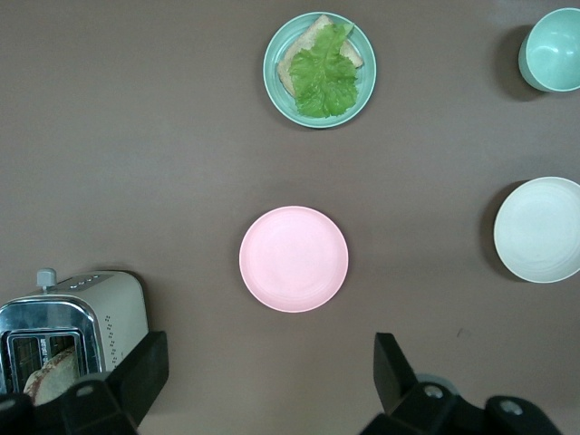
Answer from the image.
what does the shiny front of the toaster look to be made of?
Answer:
polished metal
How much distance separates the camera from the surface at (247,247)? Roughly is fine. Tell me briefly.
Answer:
Maybe 65 centimeters.
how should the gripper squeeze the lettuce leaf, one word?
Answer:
gently
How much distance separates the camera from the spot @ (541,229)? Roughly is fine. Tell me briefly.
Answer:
Somewhere near 66 centimeters.
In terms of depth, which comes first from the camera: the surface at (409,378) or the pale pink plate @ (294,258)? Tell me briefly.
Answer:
The surface at (409,378) is the nearer one.
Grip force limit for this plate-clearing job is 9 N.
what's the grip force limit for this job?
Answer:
9 N
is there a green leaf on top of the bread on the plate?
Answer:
yes, there is
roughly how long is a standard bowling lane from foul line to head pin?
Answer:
60 feet (about 18 m)
